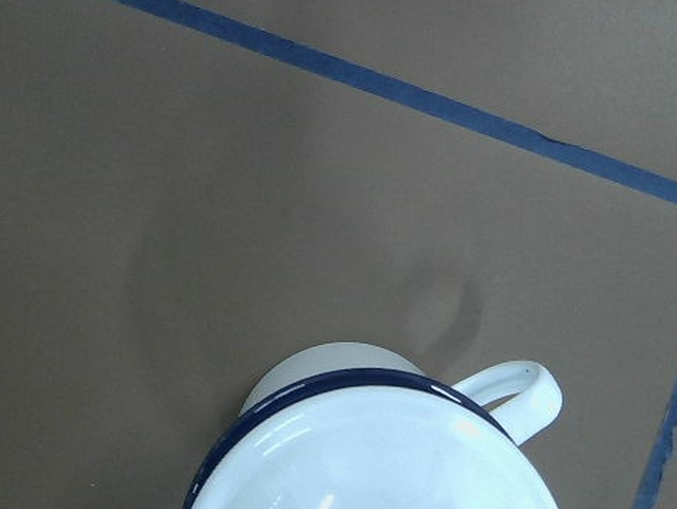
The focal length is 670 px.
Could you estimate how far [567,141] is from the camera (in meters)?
0.296

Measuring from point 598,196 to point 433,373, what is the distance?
4.26 inches

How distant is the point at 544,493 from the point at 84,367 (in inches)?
7.72

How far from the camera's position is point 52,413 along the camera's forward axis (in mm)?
288

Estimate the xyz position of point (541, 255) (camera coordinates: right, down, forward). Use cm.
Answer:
(9.1, 0.0, 29.8)

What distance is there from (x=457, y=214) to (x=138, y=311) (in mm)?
146

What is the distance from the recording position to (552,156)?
11.67 inches

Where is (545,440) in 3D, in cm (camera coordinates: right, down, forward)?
(9.3, 8.4, 30.0)

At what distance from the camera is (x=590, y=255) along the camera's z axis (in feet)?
0.979

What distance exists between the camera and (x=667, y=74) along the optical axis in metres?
0.297

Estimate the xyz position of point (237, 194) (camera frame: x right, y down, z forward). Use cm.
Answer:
(-4.4, -2.6, 29.0)

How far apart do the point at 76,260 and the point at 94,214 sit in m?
0.021

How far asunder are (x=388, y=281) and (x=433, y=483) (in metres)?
0.129

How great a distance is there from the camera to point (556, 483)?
301 millimetres

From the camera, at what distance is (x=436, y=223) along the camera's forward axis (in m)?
0.295

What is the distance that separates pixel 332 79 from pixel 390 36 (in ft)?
0.104

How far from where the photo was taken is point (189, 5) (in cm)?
28.7

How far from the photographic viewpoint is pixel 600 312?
0.300m
